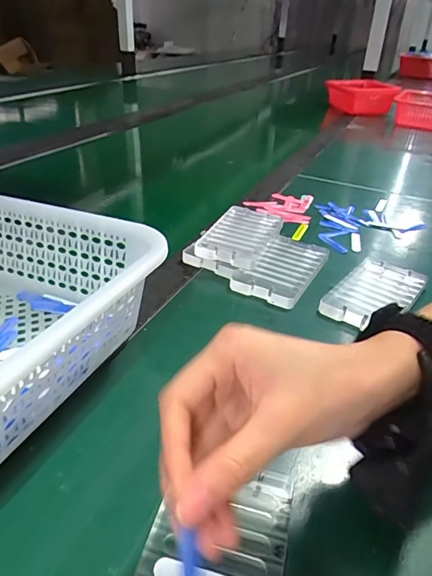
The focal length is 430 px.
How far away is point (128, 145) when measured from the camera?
173.3 cm

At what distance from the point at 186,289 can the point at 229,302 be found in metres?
0.046

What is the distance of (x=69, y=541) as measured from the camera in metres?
0.224

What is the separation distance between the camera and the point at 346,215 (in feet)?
1.878

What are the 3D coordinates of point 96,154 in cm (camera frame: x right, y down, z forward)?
(-51.1, -56.7, 185.4)

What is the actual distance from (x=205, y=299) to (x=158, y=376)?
0.364 ft

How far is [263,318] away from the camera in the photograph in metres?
0.400

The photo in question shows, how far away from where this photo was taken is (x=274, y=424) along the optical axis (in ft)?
0.565

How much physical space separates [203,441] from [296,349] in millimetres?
60

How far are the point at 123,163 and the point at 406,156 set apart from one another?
1.255 metres

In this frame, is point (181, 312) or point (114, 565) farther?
point (181, 312)

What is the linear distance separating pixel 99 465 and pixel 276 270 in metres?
0.258

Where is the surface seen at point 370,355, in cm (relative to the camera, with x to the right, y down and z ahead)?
(7.1, 3.1, 19.9)

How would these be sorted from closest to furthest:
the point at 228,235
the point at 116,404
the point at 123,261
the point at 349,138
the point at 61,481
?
the point at 61,481 < the point at 116,404 < the point at 123,261 < the point at 228,235 < the point at 349,138

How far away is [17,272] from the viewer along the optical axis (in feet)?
1.379

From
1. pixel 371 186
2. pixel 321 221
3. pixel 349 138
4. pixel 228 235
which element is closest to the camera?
pixel 228 235

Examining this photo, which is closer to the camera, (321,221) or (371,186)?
(321,221)

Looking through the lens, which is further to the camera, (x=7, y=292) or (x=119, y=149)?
(x=119, y=149)

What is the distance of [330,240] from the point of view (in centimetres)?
52.1

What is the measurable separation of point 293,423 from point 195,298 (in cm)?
25.7

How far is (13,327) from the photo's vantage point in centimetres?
37.0

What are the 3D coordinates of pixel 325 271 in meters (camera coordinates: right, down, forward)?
(0.117, -0.018, 0.464)

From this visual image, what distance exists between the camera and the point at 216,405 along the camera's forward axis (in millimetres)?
201
